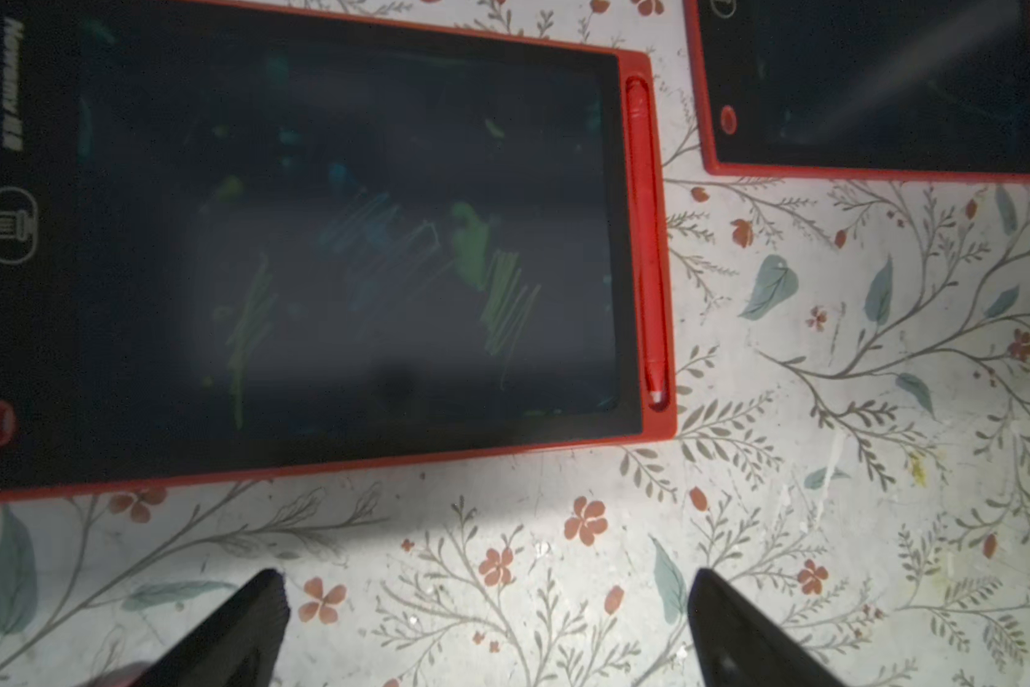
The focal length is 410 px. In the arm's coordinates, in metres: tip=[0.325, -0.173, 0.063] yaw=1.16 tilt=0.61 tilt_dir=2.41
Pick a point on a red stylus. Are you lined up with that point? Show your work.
Red stylus: at (649, 242)
Going straight down, the gripper lands at: (455, 529)
Gap right in the picture ~ 0.075 m
Gap up in the picture ~ 0.097 m
Picture right, in the arm's axes = (cos(yaw), sin(yaw)) = (cos(1.16), sin(1.16)) = (0.399, 0.917)
Picture up, in the arm's axes = (-sin(yaw), cos(yaw)) = (-0.917, 0.399)
Move = gap right * picture right + gap up * picture up = 0.075 * (0.399, 0.917) + 0.097 * (-0.917, 0.399) = (-0.059, 0.107) m
Goal = tip + move = (0.325, -0.173) + (-0.059, 0.107) = (0.266, -0.066) m
Length of the move = sqrt((-0.059)**2 + 0.107**2) = 0.122 m
Lined up (within 0.02 m)? 0.122 >= 0.02, so no
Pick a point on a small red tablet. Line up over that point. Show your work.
Small red tablet: at (290, 242)
Going straight down, the gripper lands at: (455, 529)
Gap right in the picture ~ -0.054 m
Gap up in the picture ~ 0.088 m
Picture right, in the arm's axes = (cos(yaw), sin(yaw)) = (cos(1.16), sin(1.16)) = (0.399, 0.917)
Picture up, in the arm's axes = (-sin(yaw), cos(yaw)) = (-0.917, 0.399)
Move = gap right * picture right + gap up * picture up = -0.054 * (0.399, 0.917) + 0.088 * (-0.917, 0.399) = (-0.102, -0.014) m
Goal = tip + move = (0.325, -0.173) + (-0.102, -0.014) = (0.223, -0.187) m
Length of the move = sqrt((-0.102)**2 + (-0.014)**2) = 0.103 m
Lined up to begin with (within 0.02 m)? 0.103 >= 0.02, so no
